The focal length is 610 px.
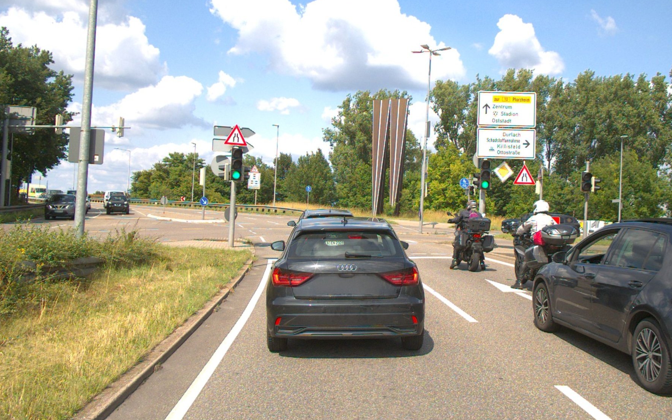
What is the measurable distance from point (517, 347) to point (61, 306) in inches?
219

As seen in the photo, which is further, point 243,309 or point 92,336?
point 243,309

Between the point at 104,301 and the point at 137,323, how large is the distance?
1224 mm

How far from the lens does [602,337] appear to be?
6.40m

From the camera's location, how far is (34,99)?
1702 inches

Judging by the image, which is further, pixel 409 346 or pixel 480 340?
pixel 480 340

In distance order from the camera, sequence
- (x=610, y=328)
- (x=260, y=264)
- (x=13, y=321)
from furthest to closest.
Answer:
(x=260, y=264) → (x=13, y=321) → (x=610, y=328)

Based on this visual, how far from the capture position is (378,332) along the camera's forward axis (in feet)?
20.1

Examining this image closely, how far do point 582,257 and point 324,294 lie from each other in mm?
3261

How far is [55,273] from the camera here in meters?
9.17

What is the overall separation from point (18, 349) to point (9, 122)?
36851 millimetres

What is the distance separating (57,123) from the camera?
126 ft

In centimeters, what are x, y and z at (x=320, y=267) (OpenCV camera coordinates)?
(-15, 55, 618)

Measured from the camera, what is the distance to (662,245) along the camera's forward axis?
5.55 meters

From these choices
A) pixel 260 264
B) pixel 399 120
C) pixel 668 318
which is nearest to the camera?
pixel 668 318

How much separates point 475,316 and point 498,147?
15789mm

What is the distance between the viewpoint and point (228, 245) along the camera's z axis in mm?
22704

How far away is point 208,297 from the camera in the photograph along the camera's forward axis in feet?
31.2

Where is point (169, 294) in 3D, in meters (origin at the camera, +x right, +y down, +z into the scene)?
(-2.58, 1.24, 9.53)

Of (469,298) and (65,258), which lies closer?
(65,258)

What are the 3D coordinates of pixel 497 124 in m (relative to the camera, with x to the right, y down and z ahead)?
(6.25, -3.14, 23.41)

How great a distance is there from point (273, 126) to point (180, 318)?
53.3 metres

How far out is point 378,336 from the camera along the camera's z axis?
241 inches
